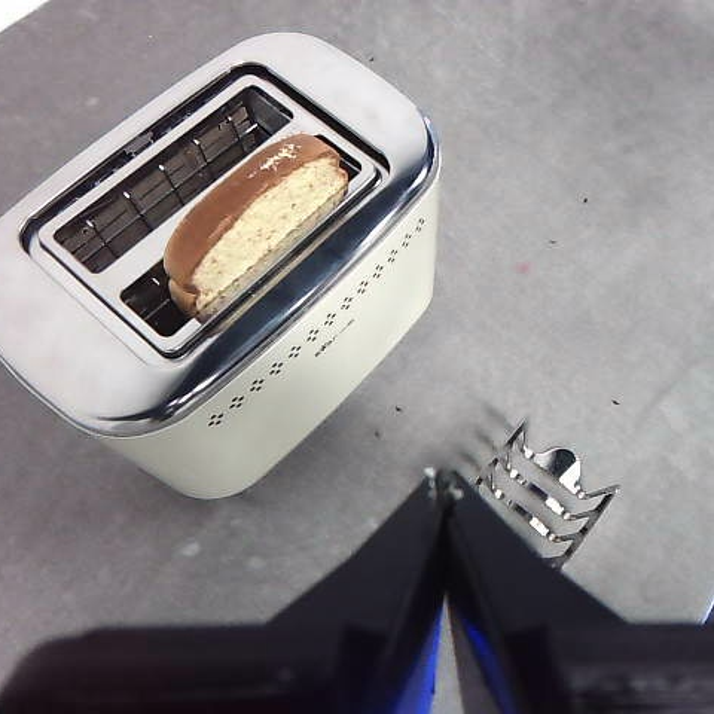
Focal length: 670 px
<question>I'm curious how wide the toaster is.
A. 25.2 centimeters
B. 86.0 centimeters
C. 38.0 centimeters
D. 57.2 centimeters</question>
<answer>A</answer>
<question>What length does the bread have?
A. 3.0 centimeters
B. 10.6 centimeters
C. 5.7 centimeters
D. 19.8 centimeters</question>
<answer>B</answer>
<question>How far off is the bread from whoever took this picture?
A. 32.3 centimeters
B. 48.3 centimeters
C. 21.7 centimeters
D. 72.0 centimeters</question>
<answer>A</answer>
